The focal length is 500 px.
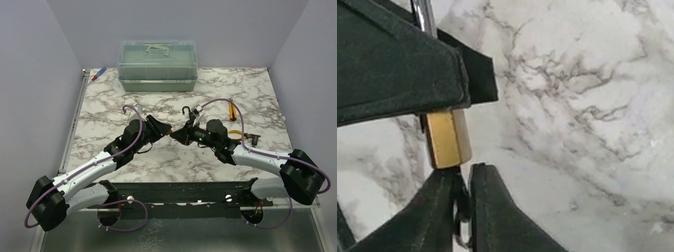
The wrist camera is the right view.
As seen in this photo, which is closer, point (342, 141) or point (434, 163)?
point (434, 163)

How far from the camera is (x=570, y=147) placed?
326mm

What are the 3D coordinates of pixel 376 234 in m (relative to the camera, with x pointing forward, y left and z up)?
(0.093, 0.024, -0.020)

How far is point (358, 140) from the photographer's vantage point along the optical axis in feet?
1.487

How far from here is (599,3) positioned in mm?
356

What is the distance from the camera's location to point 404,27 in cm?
12.1

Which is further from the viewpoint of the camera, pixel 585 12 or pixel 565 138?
pixel 585 12

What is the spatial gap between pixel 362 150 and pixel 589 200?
22.6 centimetres

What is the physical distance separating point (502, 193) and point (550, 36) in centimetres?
26.6

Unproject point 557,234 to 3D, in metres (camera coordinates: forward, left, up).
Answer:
(0.309, -0.032, -0.066)

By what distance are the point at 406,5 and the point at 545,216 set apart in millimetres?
270

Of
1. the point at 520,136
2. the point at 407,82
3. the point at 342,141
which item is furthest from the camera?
the point at 342,141

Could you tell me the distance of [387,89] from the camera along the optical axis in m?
0.123

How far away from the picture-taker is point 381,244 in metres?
0.088

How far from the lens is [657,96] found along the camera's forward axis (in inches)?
12.02

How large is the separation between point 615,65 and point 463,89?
0.225 meters

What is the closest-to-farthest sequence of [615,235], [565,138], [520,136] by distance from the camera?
[615,235]
[565,138]
[520,136]

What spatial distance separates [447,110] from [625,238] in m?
0.189

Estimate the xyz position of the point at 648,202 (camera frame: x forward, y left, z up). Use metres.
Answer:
(0.285, -0.080, -0.043)

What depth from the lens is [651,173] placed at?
0.953ft

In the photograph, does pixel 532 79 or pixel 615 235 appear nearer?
pixel 615 235

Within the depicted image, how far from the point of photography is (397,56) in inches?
4.80

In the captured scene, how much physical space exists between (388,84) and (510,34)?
28.0cm
